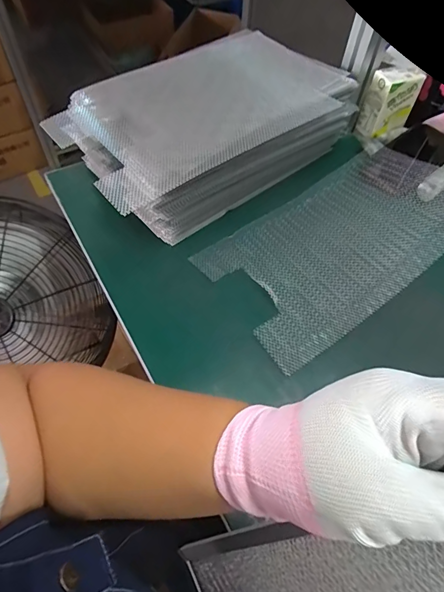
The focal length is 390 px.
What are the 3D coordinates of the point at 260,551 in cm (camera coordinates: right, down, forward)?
(2.8, 18.6, 28.7)

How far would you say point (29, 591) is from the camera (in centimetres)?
17.4

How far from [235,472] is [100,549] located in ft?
0.30

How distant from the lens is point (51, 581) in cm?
18.5

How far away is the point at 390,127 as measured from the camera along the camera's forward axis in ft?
2.04

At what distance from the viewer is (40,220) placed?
3.038ft

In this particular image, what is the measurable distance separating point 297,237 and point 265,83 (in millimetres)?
226

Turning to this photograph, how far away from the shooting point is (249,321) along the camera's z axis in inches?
17.49

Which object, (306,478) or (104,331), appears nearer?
(306,478)

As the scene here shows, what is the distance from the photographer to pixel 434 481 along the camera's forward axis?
15.8 centimetres

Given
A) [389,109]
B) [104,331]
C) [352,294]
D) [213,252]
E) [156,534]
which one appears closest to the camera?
[156,534]

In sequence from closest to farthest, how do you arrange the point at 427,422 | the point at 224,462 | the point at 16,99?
1. the point at 427,422
2. the point at 224,462
3. the point at 16,99

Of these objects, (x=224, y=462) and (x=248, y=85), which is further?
(x=248, y=85)

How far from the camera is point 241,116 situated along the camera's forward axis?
0.51m

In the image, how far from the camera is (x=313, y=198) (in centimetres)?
53.9

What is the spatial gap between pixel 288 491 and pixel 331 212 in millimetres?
421

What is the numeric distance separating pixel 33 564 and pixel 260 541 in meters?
0.16

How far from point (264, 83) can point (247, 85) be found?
26 mm

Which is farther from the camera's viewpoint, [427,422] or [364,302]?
[364,302]

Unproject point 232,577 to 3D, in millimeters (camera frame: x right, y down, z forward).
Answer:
(9, 230, 321)

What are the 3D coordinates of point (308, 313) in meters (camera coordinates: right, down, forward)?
(0.098, 0.020, 0.448)

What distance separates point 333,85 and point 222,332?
387mm

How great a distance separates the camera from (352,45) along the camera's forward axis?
1.857 ft
